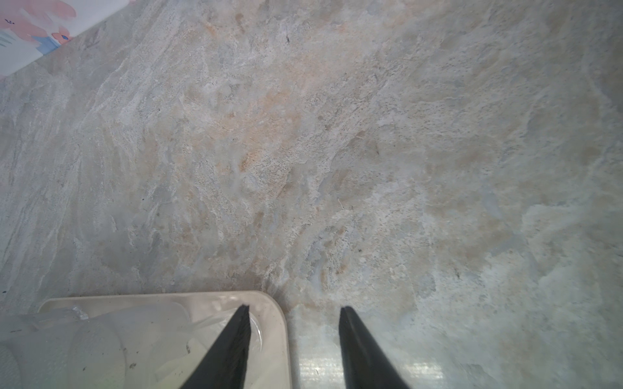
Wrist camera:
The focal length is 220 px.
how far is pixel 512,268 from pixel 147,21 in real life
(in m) 0.527
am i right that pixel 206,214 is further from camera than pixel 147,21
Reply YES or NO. NO.
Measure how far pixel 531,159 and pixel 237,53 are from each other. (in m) 0.317
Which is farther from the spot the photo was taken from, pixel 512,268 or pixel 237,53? pixel 237,53
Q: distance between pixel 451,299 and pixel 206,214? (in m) 0.259
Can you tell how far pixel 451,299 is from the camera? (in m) 0.182
